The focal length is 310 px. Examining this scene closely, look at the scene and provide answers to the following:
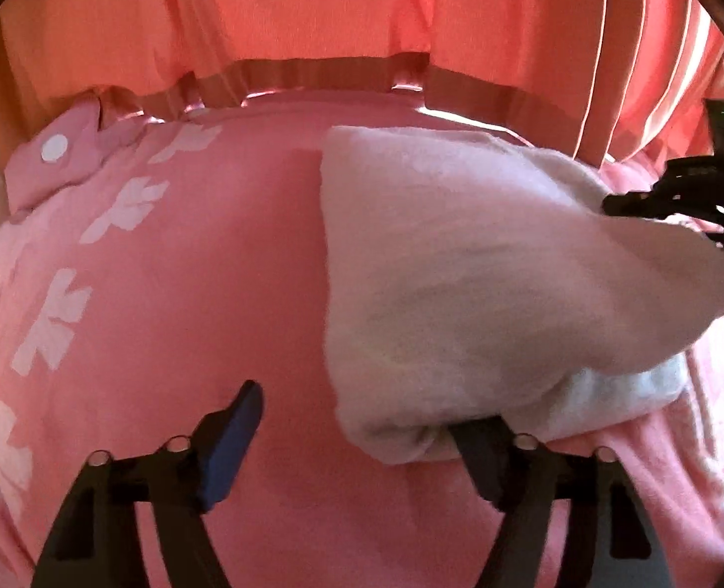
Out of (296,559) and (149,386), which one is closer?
(296,559)

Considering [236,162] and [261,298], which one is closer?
[261,298]

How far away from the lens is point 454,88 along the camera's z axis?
1.184ft

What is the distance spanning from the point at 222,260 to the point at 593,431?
0.882ft

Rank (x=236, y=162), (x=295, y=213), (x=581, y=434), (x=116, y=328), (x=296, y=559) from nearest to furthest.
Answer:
(x=296, y=559), (x=581, y=434), (x=116, y=328), (x=295, y=213), (x=236, y=162)

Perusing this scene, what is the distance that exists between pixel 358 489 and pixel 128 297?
200 mm

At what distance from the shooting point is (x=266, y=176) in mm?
270

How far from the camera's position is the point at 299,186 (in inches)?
10.16

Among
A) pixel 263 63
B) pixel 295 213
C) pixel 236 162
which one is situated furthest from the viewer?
pixel 263 63

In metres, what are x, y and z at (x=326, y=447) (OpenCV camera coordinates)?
(-0.016, 0.072, 0.130)

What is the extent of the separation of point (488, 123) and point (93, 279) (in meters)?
0.539

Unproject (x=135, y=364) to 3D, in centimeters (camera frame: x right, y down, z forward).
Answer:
(-13.8, 4.2, 14.6)

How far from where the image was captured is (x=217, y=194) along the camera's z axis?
0.252m

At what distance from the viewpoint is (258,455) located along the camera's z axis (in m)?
0.124

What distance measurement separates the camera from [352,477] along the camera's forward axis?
0.121 m

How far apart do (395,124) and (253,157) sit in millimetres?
190

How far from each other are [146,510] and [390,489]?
126 mm

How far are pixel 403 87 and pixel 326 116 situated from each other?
0.174 m

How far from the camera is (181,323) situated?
0.167 meters

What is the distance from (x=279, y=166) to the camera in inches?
11.09

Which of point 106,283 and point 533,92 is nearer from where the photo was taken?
point 106,283

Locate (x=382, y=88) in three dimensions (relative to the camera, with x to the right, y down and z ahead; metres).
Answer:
(0.035, -0.328, 0.407)

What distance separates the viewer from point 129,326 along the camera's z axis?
162mm
